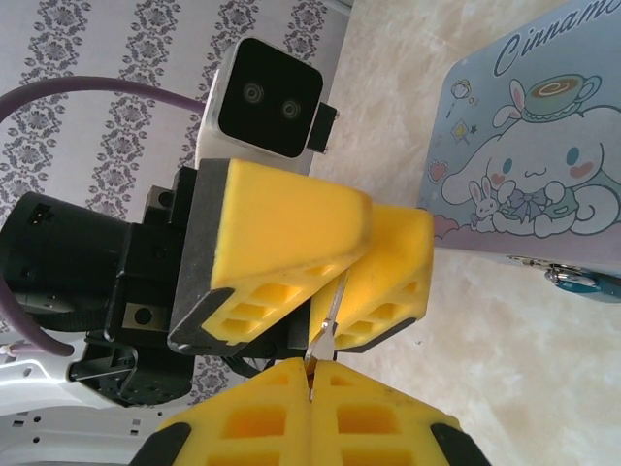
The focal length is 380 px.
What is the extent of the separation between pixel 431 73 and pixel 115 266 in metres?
0.386

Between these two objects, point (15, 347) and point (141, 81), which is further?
point (141, 81)

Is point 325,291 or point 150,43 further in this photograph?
point 150,43

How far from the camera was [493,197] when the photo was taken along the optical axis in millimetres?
203

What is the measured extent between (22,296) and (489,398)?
285 mm

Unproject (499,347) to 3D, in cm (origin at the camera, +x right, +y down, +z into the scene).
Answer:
(13.1, 7.7, 26.4)

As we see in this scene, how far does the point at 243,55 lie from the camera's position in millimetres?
155

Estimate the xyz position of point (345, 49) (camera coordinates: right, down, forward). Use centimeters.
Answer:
(6.6, -35.3, 71.6)

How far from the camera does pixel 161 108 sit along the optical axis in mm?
701

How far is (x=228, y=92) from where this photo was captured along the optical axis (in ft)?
0.515

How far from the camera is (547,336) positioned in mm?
234

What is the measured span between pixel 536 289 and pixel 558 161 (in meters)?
0.109

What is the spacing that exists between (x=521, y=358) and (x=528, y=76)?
172 millimetres

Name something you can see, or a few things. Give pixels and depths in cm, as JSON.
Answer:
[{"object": "key", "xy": [324, 341], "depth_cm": 9.6}, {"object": "teal padlock", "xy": [582, 282], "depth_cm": 19.0}, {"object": "pale-blue tin", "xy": [529, 156], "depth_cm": 18.7}]

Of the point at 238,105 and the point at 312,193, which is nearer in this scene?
the point at 312,193

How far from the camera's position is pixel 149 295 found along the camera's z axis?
142mm

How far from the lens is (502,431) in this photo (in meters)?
0.247

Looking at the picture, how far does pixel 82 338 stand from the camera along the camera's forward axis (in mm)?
251
